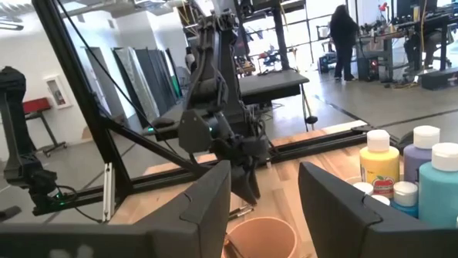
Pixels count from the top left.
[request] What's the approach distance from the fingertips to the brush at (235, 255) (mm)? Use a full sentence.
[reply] In the gripper's forward direction, the gap from the tips to the brush at (235, 255) measures 118 millimetres.
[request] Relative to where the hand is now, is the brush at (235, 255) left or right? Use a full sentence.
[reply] In the photo, the brush at (235, 255) is found to the left of the gripper.
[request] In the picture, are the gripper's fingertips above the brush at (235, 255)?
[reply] Yes.
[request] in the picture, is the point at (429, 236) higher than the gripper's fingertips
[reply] No.
